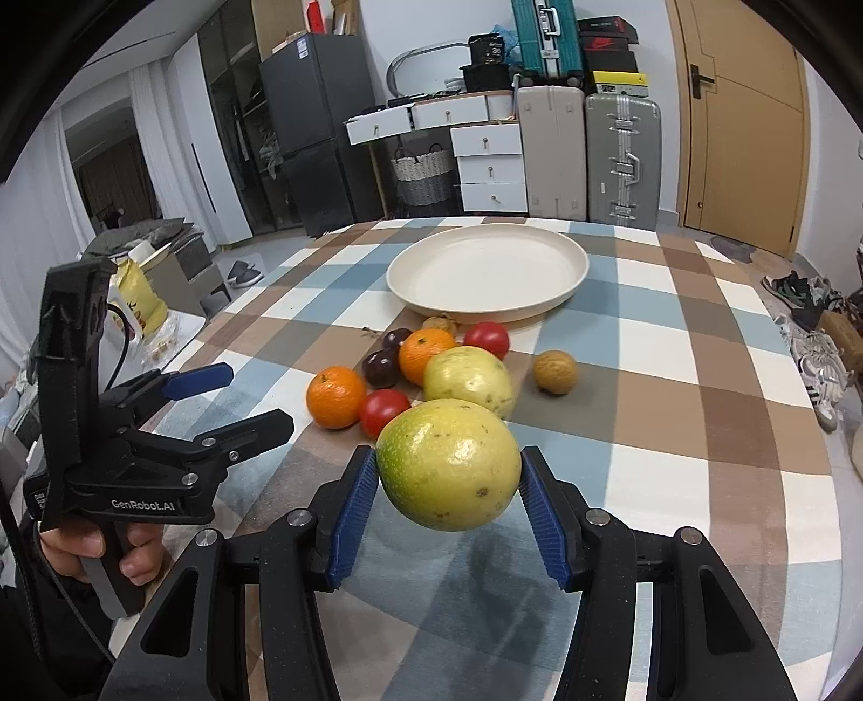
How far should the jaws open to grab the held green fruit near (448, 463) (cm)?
approx. 4.9 centimetres
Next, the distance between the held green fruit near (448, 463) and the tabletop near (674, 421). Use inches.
approx. 7.2 inches
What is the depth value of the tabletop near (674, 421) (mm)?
approx. 191 millimetres
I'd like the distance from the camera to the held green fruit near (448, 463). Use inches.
approx. 4.0 inches
